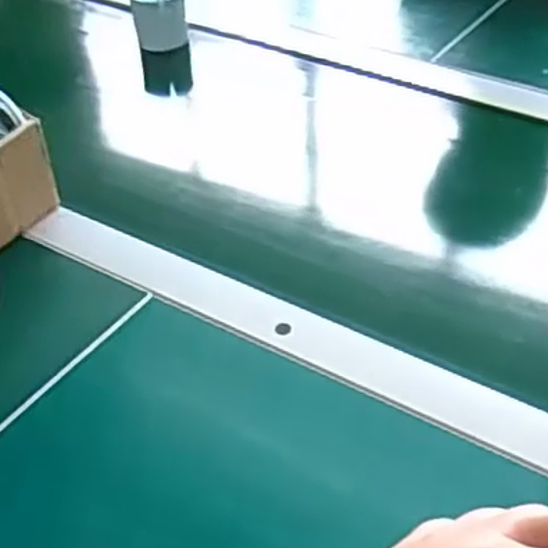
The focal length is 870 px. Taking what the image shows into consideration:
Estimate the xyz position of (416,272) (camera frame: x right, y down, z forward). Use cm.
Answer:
(9.8, -0.1, 59.9)

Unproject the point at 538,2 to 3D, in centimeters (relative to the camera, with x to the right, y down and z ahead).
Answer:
(27.9, -28.5, 94.4)

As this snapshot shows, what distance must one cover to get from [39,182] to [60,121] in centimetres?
168.5

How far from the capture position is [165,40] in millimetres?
899

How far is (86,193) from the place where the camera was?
8.069 feet

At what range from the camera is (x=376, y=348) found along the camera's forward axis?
544mm

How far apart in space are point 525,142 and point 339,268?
2.645 ft

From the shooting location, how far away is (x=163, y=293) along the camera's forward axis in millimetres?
592

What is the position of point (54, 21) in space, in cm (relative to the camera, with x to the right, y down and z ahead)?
(-49.8, -57.1, 203.2)

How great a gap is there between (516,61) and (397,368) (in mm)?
440

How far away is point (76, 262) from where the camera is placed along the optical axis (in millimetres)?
636

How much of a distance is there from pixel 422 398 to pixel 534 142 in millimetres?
922

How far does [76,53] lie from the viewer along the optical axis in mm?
2166

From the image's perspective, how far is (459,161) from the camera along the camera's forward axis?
1.41m

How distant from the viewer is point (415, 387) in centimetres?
51.2

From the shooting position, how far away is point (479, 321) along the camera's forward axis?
57.7 centimetres

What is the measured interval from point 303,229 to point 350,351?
0.14m
